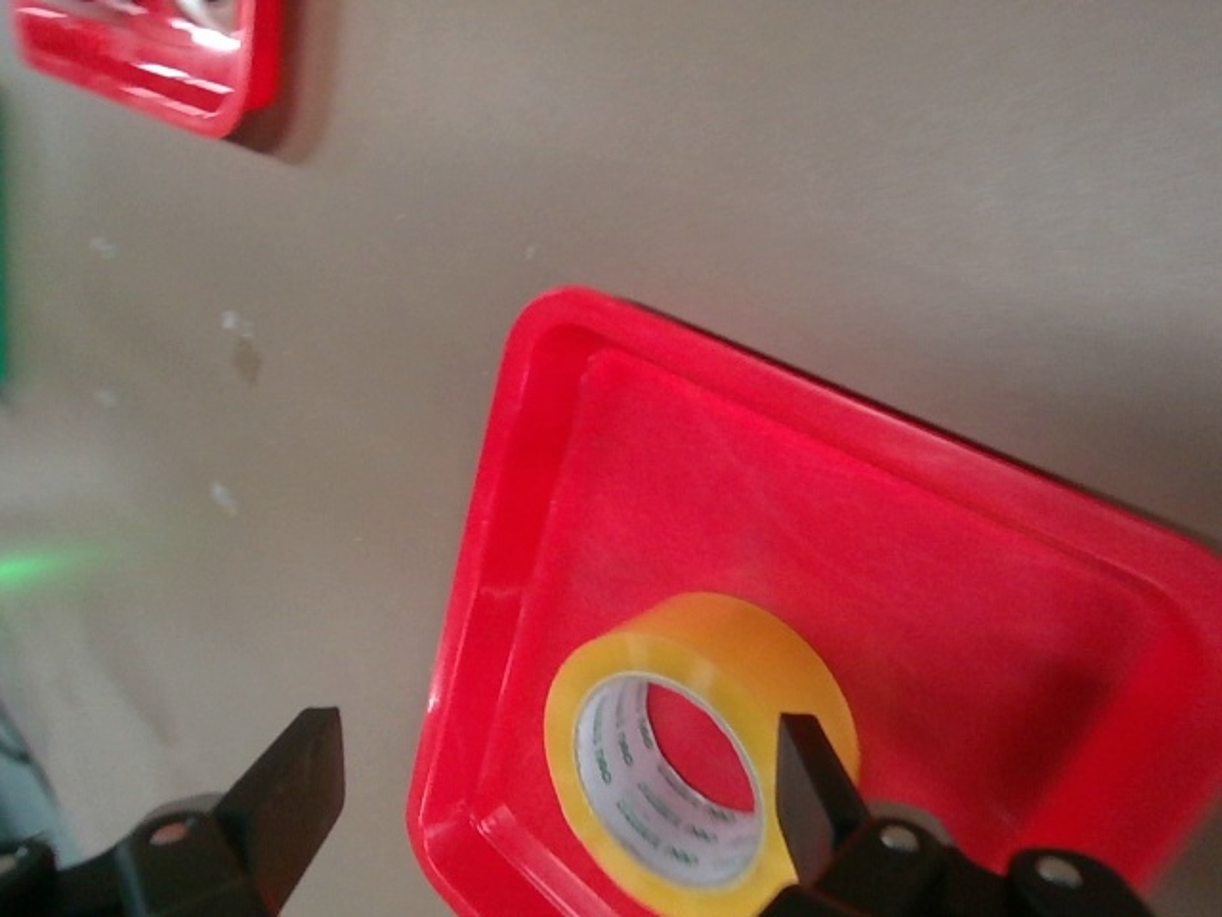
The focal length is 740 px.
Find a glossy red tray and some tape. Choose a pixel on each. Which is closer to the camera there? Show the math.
Glossy red tray: pixel (188, 62), depth ≈ 46.2 cm
Tape: pixel (690, 854), depth ≈ 28.3 cm
Compare the depths: 28.3 < 46.2
Closer: tape
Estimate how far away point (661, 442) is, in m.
0.303
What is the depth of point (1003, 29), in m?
0.213
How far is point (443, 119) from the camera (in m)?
0.350
